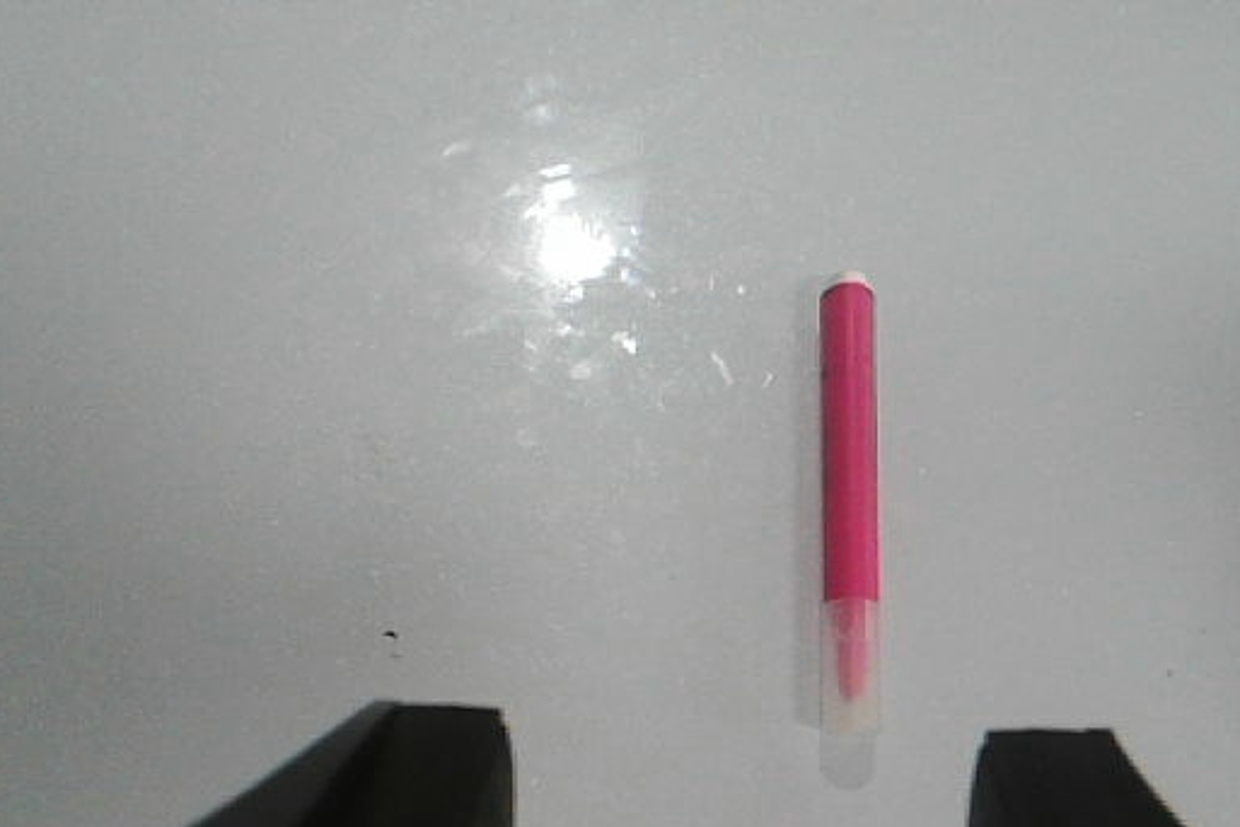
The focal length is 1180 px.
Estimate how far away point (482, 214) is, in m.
0.346
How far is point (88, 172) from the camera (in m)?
0.335
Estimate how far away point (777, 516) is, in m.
0.331
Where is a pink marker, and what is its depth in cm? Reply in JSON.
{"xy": [849, 429], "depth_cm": 32.6}
